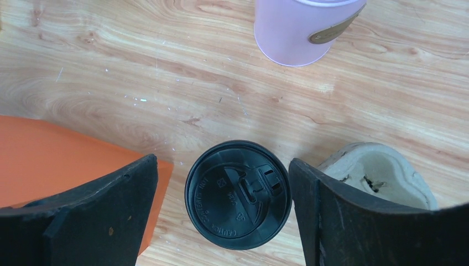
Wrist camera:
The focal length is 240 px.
Distance from the jaw tips to the cup located at <298, 25> along the approach axis?
a) 239 mm
b) 64 mm
c) 124 mm
d) 33 mm

c) 124 mm

So is the cup located at <298, 25> left of the fingers, or right of them?
a) left
b) right

b) right

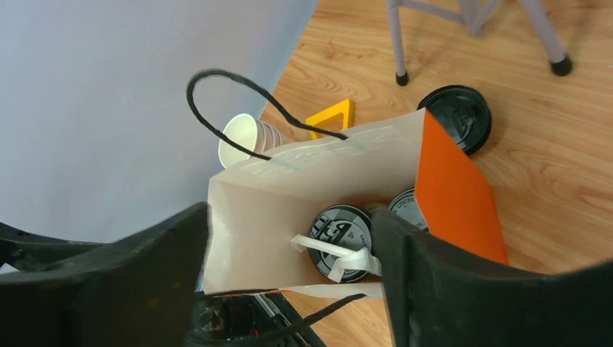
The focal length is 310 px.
Distance from the jaw tips to the black lid located at <456, 105> along the approach axis?
a) 242 mm
b) 130 mm

a) 242 mm

So is the black lid located at <456, 105> left of the fingers, or right of them?
a) right
b) left

a) right

